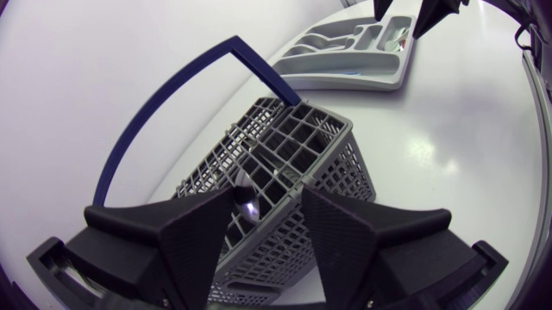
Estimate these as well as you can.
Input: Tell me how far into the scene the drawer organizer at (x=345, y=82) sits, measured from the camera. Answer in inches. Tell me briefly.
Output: I'd say 12.0 inches.
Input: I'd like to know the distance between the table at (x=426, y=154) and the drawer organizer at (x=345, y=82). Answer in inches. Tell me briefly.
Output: The distance is about 7.2 inches.
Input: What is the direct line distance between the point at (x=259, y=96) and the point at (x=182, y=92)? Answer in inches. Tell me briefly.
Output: I'd say 11.9 inches.
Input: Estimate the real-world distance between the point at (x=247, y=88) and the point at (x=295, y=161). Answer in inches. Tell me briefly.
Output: ~23.4 inches
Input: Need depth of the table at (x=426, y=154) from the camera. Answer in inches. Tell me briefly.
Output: It's roughly 6.9 inches from the lens.
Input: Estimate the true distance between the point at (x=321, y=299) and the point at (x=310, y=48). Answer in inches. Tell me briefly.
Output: About 21.3 inches, straight-line.
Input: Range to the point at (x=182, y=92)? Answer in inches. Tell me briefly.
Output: Approximately 25.9 inches.
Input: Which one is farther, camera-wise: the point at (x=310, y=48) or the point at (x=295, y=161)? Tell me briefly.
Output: The point at (x=310, y=48) is farther.
